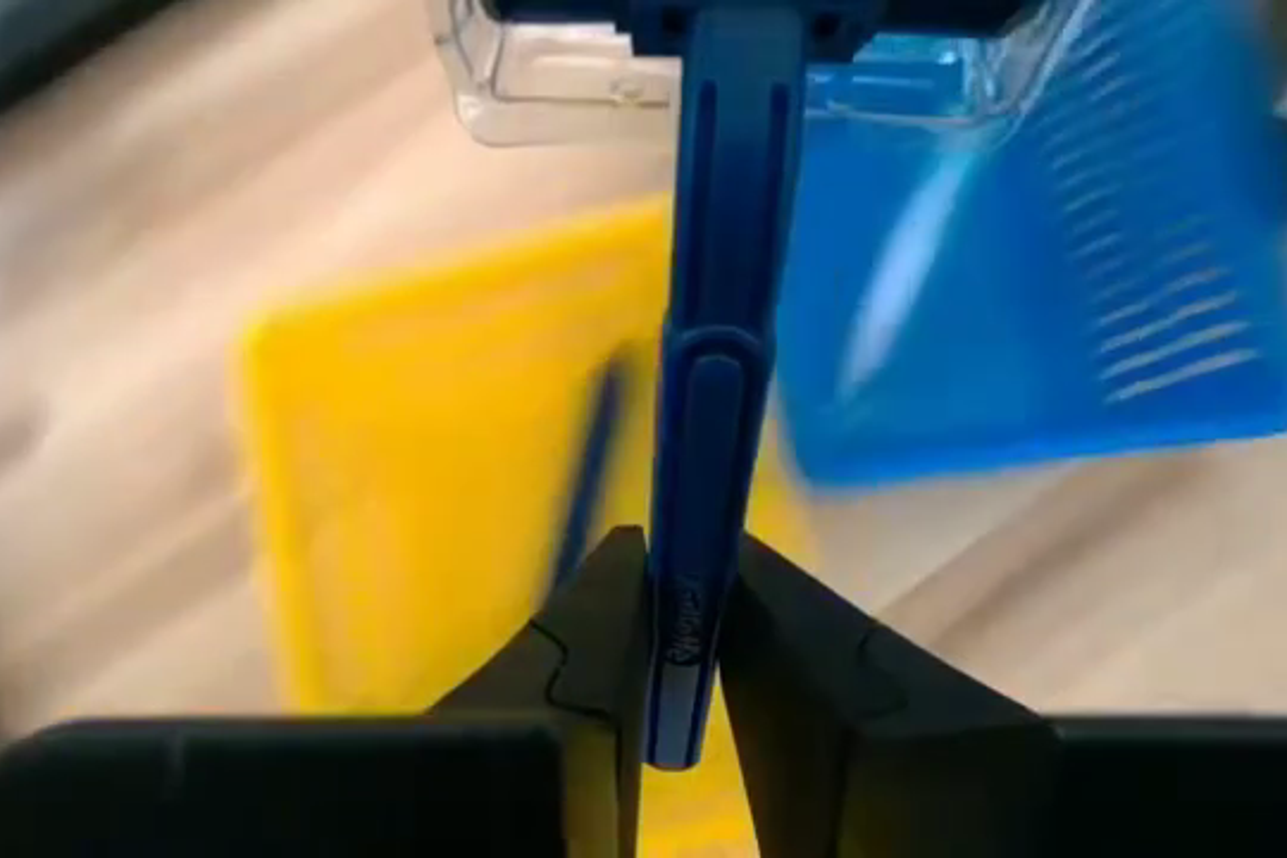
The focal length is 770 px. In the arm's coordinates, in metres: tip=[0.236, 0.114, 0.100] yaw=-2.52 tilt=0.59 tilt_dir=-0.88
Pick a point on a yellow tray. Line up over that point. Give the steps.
Yellow tray: at (418, 380)
Where the gripper would land: (683, 571)
Offset right in the image: about -0.063 m
Offset up in the image: about 0.054 m
Image right, in the arm's axes = (cos(yaw), sin(yaw)) = (cos(-2.52), sin(-2.52)) = (-0.813, -0.582)
Image up, in the arm's axes = (-sin(yaw), cos(yaw)) = (0.582, -0.813)
Move = offset right * image right + offset up * image up = -0.063 * (-0.813, -0.582) + 0.054 * (0.582, -0.813) = (0.083, -0.007) m
Goal = tip + move = (0.236, 0.114) + (0.083, -0.007) = (0.319, 0.107) m
Length of the move = sqrt(0.083^2 + (-0.007)^2) = 0.083 m
Lined up before moving (within 0.02 m)? 0.083 >= 0.02, so no
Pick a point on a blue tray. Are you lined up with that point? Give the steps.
Blue tray: at (1042, 299)
Where the gripper would land: (683, 571)
Offset right in the image: about 0.111 m
Offset up in the image: about 0.084 m
Image right, in the arm's axes = (cos(yaw), sin(yaw)) = (cos(-2.52), sin(-2.52)) = (-0.813, -0.582)
Image up, in the arm's axes = (-sin(yaw), cos(yaw)) = (0.582, -0.813)
Move = offset right * image right + offset up * image up = 0.111 * (-0.813, -0.582) + 0.084 * (0.582, -0.813) = (-0.041, -0.133) m
Goal = tip + move = (0.236, 0.114) + (-0.041, -0.133) = (0.195, -0.019) m
Length of the move = sqrt((-0.041)^2 + (-0.133)^2) = 0.139 m
Lined up (within 0.02 m)? 0.139 >= 0.02, so no
